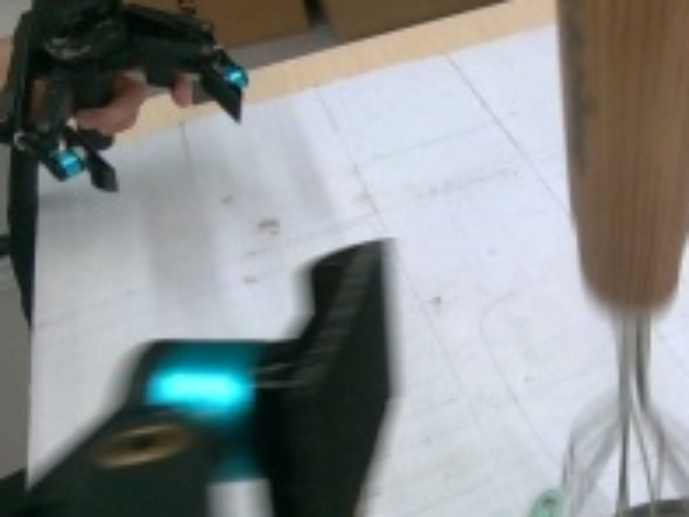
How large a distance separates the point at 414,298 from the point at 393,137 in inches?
7.35

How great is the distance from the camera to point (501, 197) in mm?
567

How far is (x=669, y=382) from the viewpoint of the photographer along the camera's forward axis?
1.371 feet

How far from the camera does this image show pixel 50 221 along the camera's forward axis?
0.656 meters

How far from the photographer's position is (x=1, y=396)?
1.431 m

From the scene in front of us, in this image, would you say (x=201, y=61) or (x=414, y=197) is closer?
(x=201, y=61)

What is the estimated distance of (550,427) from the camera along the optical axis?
0.417 metres

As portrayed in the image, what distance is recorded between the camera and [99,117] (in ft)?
1.806

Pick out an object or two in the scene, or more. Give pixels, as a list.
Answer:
- wooden handle [638, 61]

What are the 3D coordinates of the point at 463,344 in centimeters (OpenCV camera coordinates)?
(7.5, 5.4, 47.5)

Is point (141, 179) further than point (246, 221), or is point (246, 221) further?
point (141, 179)

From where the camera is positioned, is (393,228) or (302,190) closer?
(393,228)

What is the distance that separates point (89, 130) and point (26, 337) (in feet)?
3.608

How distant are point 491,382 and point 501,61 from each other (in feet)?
1.208

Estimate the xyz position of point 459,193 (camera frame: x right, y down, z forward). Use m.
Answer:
(0.089, -0.050, 0.579)

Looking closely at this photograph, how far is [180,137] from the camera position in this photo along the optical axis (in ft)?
2.323

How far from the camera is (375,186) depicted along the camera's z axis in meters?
0.606

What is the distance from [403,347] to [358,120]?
0.263 meters
